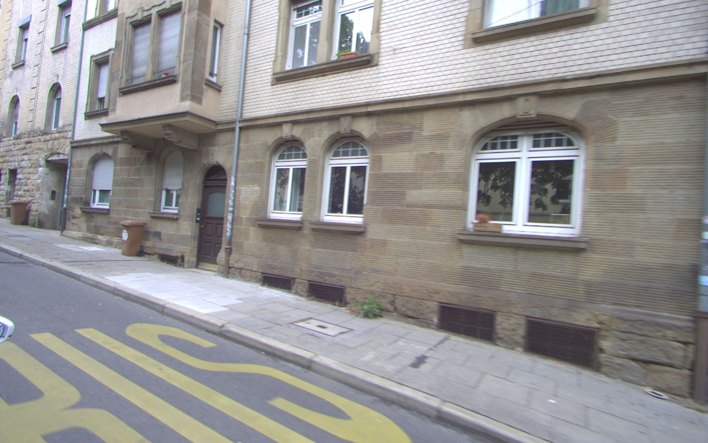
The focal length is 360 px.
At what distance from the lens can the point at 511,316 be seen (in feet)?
17.5

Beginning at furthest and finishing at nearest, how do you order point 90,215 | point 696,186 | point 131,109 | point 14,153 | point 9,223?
point 14,153 > point 9,223 > point 90,215 > point 131,109 > point 696,186

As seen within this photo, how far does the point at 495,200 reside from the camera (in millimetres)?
13879

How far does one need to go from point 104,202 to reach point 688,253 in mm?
14652

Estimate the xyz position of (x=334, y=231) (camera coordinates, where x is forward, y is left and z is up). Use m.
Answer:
(7.04, 0.41, 0.00)

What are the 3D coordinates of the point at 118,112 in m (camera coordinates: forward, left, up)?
(9.90, 6.46, 3.12)

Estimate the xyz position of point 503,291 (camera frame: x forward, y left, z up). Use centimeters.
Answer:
(546, -222, -87)

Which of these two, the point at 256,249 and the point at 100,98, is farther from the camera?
the point at 100,98

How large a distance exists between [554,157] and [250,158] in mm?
6155

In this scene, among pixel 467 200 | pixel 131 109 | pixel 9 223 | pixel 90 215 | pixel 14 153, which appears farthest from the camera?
pixel 14 153

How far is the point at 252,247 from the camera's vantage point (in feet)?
26.9

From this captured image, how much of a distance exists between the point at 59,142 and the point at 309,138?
12.1 m

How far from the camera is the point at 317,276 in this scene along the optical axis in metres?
7.12

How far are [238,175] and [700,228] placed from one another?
8.15m

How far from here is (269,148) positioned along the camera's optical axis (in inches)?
319

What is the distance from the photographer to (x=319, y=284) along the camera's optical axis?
709 centimetres

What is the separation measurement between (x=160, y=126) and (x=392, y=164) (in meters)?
6.08

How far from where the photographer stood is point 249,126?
8.39m

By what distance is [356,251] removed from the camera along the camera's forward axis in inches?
268

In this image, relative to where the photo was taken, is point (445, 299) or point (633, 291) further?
point (445, 299)

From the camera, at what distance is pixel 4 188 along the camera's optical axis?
53.1 ft

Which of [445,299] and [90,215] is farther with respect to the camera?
[90,215]

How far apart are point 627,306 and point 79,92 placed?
16584 millimetres
